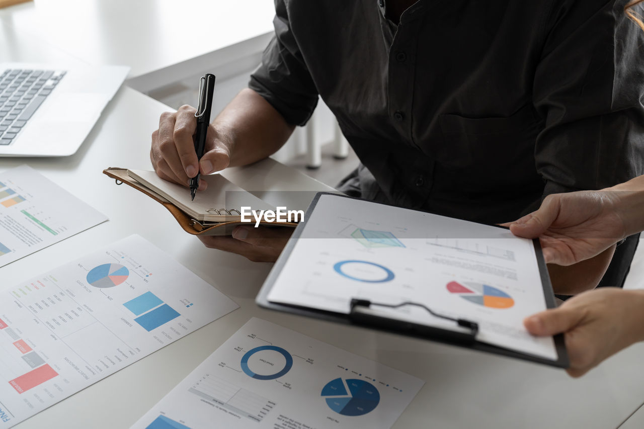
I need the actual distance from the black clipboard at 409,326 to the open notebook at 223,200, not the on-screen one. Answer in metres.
Estimated: 0.342 m.
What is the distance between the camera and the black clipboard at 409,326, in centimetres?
Around 60.1 cm.
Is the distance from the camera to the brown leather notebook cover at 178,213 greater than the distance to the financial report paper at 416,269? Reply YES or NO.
YES
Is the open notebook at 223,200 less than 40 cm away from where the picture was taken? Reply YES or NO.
NO
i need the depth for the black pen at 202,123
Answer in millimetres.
That's 894 mm.
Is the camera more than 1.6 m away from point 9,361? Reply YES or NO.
NO
